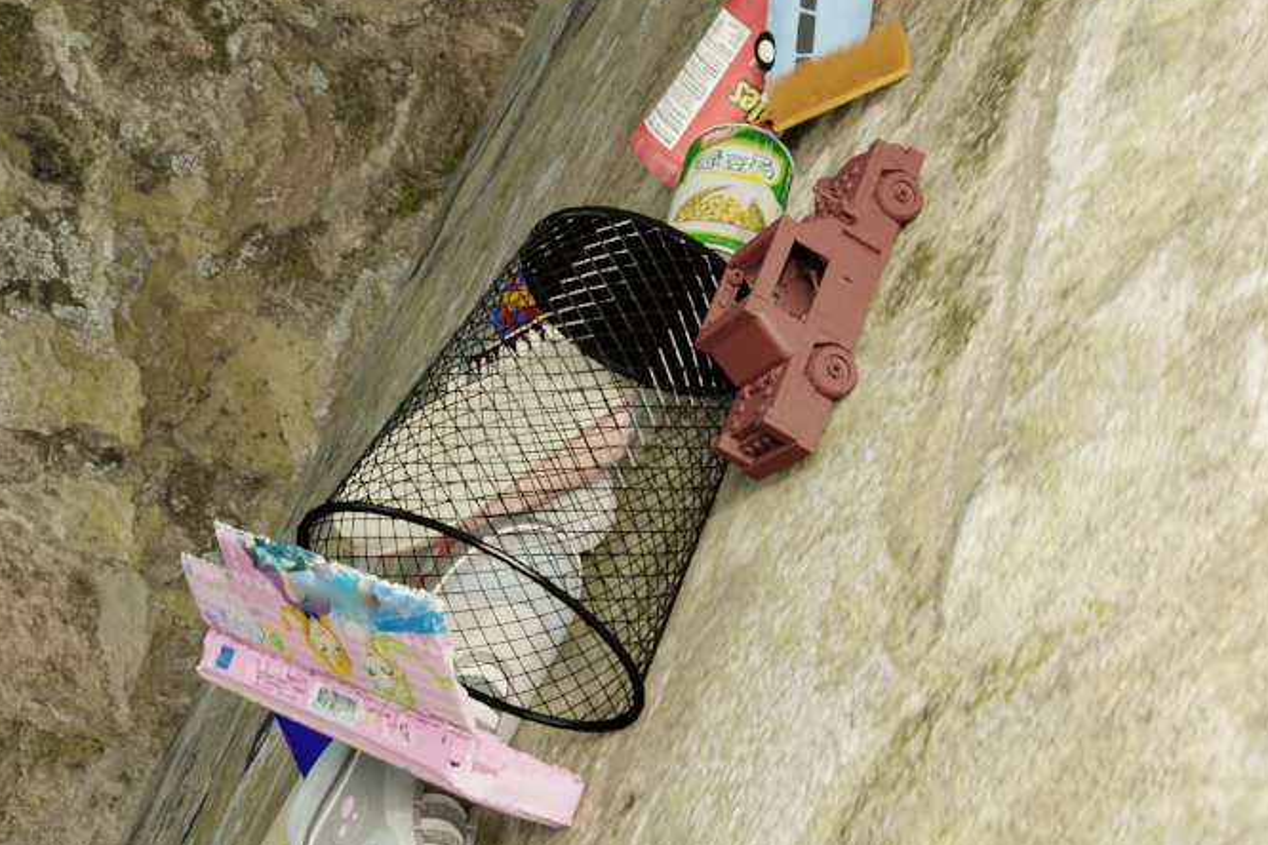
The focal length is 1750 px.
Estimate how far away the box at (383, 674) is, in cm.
87.1
